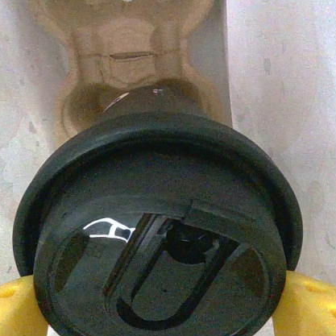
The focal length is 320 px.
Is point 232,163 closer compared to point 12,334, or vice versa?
point 12,334

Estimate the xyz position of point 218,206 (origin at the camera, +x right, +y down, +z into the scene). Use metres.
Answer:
(0.012, 0.009, 0.075)

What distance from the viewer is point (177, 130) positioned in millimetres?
84

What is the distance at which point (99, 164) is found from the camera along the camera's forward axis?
0.277 feet

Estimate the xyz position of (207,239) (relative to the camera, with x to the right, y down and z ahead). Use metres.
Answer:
(0.010, 0.018, 0.078)

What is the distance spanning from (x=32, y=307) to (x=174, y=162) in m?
0.054

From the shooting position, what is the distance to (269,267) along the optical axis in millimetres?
81

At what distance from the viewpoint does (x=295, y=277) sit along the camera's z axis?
0.087 metres

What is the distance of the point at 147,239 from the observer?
0.076m

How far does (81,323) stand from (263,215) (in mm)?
59

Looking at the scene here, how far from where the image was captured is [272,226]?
0.083 meters

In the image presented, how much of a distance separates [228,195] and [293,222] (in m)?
0.031

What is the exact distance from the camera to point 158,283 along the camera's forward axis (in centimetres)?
8.3

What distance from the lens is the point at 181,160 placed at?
3.33 inches

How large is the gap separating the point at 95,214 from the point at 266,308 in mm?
55

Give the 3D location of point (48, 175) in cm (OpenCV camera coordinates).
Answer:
(-3.2, 0.2, 8.4)

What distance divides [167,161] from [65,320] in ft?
0.173

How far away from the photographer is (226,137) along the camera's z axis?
0.283 ft

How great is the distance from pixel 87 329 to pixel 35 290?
0.020 metres
